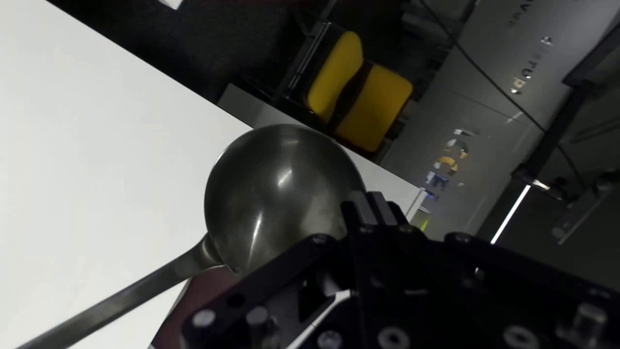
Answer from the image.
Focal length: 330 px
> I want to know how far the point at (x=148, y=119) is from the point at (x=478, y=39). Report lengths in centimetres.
210cm
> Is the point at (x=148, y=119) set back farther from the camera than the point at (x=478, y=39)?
nope
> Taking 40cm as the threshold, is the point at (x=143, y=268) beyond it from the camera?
yep
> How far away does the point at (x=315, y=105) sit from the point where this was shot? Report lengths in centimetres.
171cm
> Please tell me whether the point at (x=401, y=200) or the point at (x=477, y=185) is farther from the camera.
the point at (x=477, y=185)
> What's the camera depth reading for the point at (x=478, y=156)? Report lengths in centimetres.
194cm
